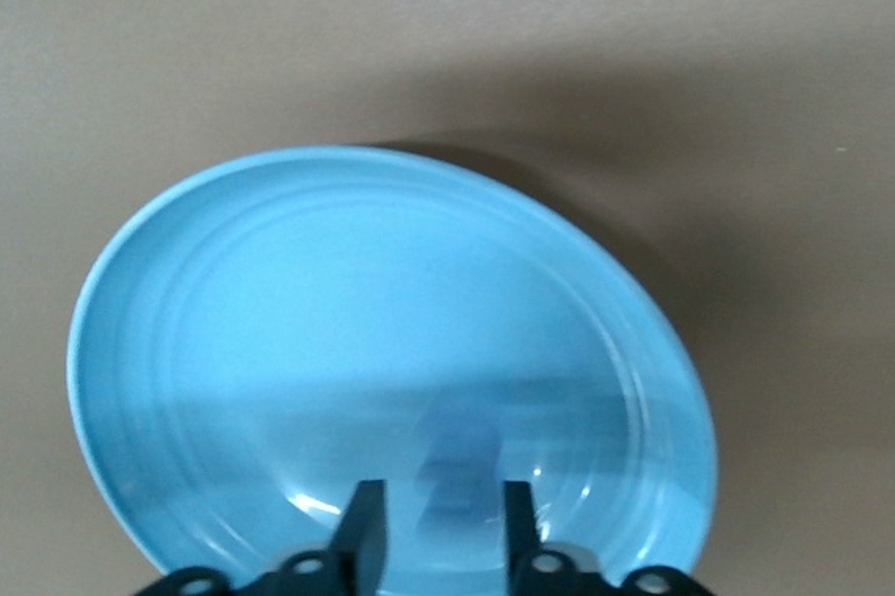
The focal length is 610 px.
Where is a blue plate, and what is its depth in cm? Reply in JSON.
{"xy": [209, 311], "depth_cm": 18.8}
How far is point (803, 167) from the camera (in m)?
0.16
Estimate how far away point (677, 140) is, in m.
0.16
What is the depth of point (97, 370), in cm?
18.6
